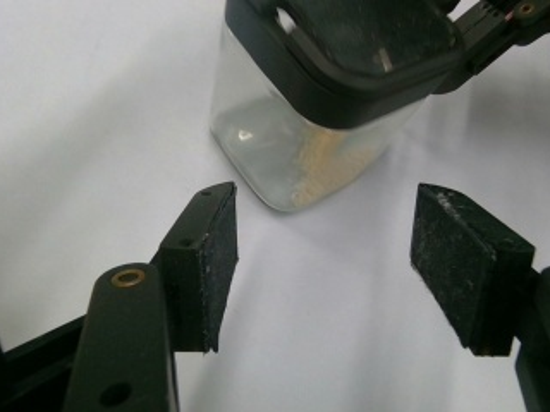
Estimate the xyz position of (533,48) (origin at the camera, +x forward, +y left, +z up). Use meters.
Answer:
(0.320, -0.230, 0.140)

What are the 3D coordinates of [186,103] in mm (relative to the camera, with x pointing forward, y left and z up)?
(201, 47, 55)

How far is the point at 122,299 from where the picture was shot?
0.07 m

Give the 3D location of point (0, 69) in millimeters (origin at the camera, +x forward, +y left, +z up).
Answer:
(182, 131, 66)

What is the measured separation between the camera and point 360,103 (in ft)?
0.38

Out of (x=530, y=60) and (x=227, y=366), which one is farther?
(x=530, y=60)

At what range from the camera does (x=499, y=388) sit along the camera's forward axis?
0.556 ft

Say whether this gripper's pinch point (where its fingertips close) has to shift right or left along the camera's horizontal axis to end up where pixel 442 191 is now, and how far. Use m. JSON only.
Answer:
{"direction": "right", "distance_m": 0.029}

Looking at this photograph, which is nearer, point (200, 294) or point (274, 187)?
point (200, 294)

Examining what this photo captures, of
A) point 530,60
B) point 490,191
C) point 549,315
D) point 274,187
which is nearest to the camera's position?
point 549,315

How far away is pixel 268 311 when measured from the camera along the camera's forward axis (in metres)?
0.16

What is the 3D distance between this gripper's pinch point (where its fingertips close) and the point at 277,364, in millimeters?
76

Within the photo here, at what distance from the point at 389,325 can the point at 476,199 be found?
105 millimetres

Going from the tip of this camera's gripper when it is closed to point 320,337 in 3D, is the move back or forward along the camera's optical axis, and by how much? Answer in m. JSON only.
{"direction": "forward", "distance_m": 0.050}

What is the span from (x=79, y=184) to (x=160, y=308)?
0.407 feet

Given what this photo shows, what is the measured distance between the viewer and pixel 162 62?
0.21 metres

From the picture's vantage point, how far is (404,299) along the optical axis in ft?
0.59

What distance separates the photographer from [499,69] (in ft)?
0.96

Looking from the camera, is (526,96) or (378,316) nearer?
(378,316)

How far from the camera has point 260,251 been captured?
0.566 ft

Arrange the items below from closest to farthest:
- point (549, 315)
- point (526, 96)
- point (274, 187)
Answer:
1. point (549, 315)
2. point (274, 187)
3. point (526, 96)

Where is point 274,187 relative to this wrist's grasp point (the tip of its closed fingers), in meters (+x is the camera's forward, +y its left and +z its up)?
(0.059, 0.014, 0.010)

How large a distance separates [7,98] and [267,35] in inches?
5.30

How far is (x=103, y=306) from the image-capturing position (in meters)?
0.06

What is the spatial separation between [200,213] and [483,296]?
6.3cm

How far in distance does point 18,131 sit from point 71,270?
72 millimetres

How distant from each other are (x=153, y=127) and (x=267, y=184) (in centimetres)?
6.6
